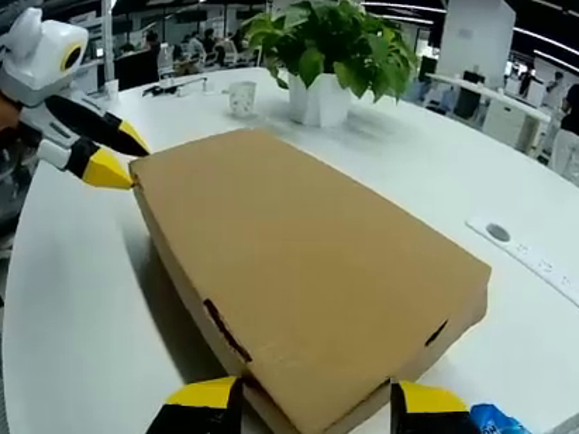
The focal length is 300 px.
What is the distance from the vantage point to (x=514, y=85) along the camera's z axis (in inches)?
144.73

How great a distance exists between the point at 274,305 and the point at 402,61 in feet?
1.943

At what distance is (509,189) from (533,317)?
34.6 centimetres

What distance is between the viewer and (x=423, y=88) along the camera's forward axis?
3.954 m

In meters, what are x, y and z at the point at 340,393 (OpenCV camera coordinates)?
(0.017, 0.063, 0.092)

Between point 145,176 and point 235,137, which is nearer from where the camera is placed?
point 145,176

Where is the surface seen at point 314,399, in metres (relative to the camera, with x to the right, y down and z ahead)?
(0.008, 0.064, 0.090)

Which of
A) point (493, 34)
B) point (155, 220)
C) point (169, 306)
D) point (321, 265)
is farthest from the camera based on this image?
point (493, 34)

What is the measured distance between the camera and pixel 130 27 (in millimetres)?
4713

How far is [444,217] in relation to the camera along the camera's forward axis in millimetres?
371

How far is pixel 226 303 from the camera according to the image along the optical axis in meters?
0.127

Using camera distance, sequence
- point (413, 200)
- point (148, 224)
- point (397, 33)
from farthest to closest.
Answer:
point (397, 33) > point (413, 200) > point (148, 224)

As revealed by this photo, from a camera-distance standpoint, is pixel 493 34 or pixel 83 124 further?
pixel 493 34

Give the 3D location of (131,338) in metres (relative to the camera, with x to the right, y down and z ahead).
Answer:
(-0.134, 0.097, 0.208)

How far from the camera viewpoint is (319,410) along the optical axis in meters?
0.087

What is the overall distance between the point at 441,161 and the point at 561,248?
296mm

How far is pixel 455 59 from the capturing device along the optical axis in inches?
164.41

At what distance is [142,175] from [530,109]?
356.7 centimetres

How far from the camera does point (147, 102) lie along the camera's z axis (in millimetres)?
939

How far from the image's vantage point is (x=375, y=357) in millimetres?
105

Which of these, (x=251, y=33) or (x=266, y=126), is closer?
(x=251, y=33)

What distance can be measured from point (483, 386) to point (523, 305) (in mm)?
127

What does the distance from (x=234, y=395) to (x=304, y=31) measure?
0.581 meters
